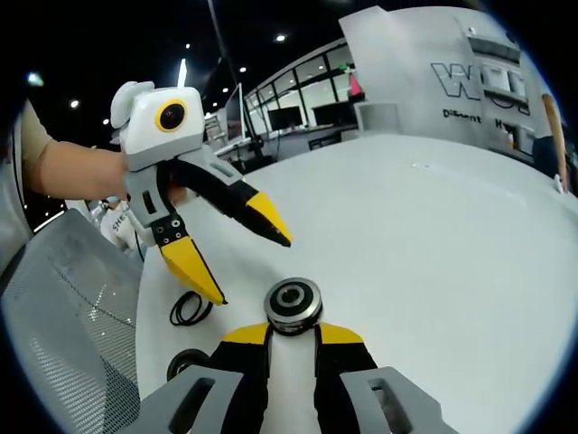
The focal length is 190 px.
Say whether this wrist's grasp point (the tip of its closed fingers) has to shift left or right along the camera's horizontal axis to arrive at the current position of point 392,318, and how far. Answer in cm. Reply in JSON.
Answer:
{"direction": "right", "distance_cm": 6.9}

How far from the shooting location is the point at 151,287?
20.5 centimetres

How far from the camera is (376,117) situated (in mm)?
1349

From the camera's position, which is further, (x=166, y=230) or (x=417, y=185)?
(x=417, y=185)

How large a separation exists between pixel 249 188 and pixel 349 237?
0.119m

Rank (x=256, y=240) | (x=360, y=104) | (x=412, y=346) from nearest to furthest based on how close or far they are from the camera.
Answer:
(x=412, y=346), (x=256, y=240), (x=360, y=104)

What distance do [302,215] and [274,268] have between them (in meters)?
0.108

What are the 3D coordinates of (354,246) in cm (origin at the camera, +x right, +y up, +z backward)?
(6.6, -1.7, -19.2)

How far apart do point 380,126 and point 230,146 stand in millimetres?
1418

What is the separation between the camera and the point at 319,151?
706mm

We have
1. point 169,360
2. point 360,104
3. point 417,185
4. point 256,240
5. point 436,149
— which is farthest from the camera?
point 360,104

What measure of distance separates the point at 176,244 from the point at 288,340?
0.100m

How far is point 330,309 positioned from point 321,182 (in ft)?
0.965

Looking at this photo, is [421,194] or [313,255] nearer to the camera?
[313,255]

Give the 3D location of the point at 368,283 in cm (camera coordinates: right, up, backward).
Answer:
(6.5, -4.5, -14.7)

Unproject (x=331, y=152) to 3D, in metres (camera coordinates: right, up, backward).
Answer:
(0.147, 0.280, -0.639)

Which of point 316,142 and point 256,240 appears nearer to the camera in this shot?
point 256,240

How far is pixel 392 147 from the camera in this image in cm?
57.2

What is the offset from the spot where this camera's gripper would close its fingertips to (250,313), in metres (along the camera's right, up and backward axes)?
(-0.038, -0.008, -0.022)

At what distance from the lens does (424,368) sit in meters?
0.072

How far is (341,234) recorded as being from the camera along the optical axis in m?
0.214

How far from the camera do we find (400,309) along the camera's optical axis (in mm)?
116

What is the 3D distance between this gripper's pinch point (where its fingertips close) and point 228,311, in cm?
6.6

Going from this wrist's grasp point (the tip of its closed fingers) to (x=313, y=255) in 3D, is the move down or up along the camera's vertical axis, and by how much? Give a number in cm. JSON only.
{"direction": "up", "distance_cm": 3.6}

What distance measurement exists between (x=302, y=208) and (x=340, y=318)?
7.72 inches

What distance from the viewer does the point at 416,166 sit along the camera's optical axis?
0.363 m

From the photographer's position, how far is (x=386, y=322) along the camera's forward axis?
0.112 meters
